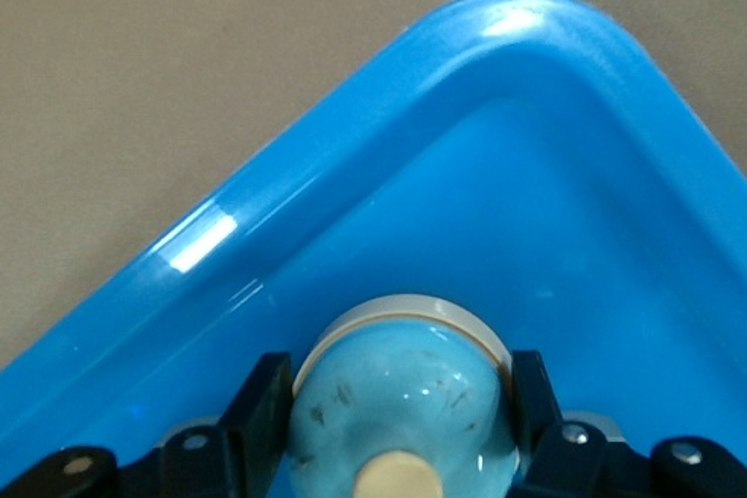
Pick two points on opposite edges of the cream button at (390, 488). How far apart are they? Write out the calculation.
Real size ≈ 1.8 cm
Endpoints: (355, 488), (441, 488)
Size in pixels = 441 - 355 = 86 px
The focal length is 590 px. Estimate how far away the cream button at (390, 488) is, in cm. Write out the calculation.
Depth = focal length · real size / size in pixels = 590 · 1.8 / 86 = 12.3 cm
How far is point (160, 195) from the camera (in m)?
0.171
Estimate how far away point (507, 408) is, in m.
0.143
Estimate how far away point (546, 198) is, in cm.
16.3
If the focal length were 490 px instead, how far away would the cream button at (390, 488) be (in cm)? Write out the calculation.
Depth = focal length · real size / size in pixels = 490 · 1.8 / 86 = 10.3 cm
